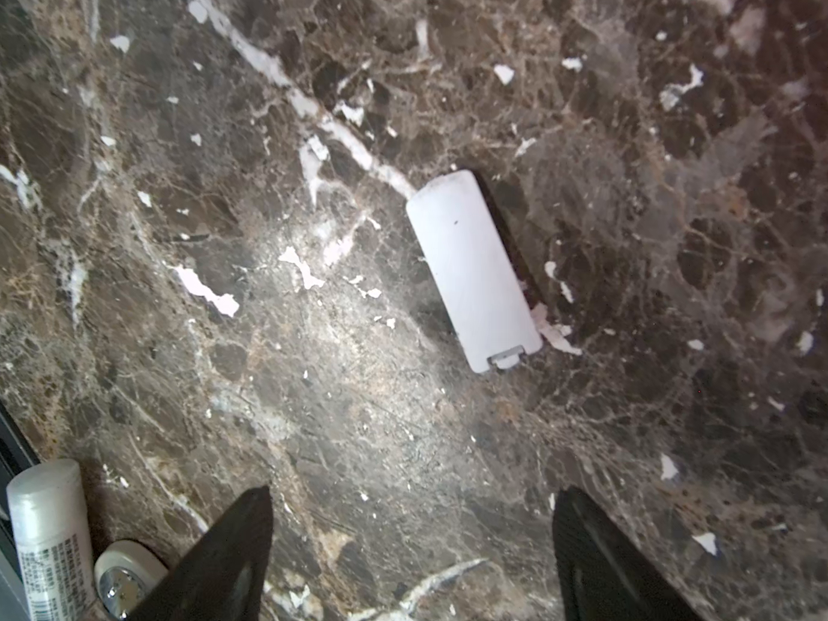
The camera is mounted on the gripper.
(1) Is the pixel column number of the white tube at <50, 536> lower than that of the image's centre column?
1. yes
2. no
Solution: 1. yes
(2) Which half of the photo should I crop off to remove the white tube at <50, 536>, right or left?
1. left
2. right
Solution: 1. left
